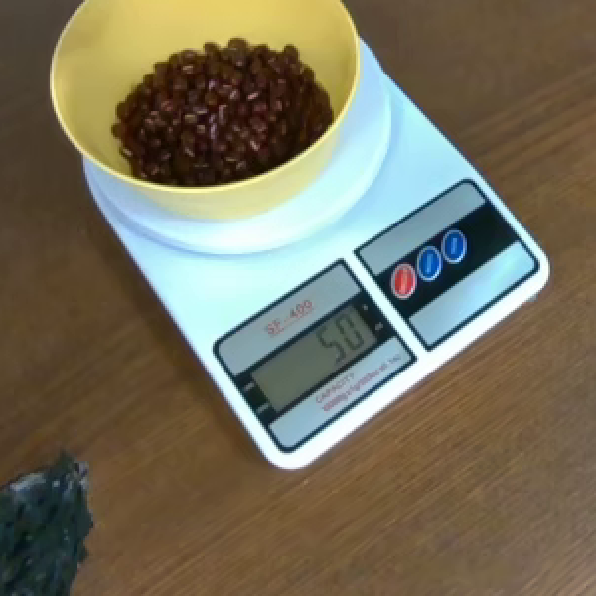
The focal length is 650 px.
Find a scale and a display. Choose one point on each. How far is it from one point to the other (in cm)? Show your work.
Scale: at (330, 295), depth: about 28.2 cm
Display: at (340, 338), depth: about 27.8 cm
Gap in the image plane: about 1.9 cm
Depth gap = 28.2 - 27.8 = 0.4 cm
Total distance = sqrt(gap in the image plane^2 + depth gap^2) = sqrt(1.9^2 + 0.4^2) = 1.9 cm
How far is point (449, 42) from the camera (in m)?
0.37
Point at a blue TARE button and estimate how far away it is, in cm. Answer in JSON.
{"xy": [455, 239], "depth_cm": 29.8}
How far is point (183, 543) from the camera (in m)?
0.26
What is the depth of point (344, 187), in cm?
28.8
